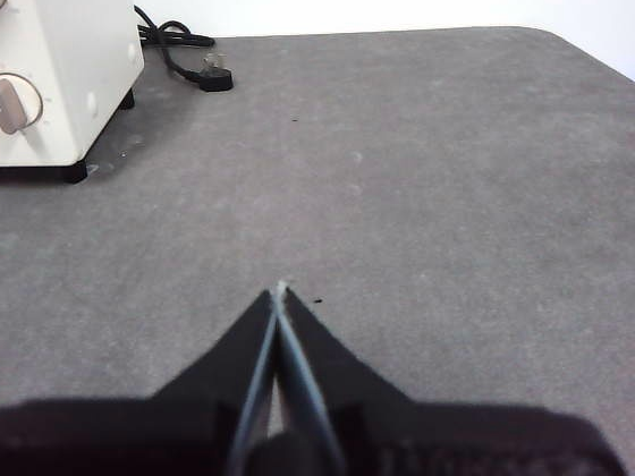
end-effector offset to the oven at column 17, row 45 (inches): 6.5 left, 1.9 up, 8.7 forward
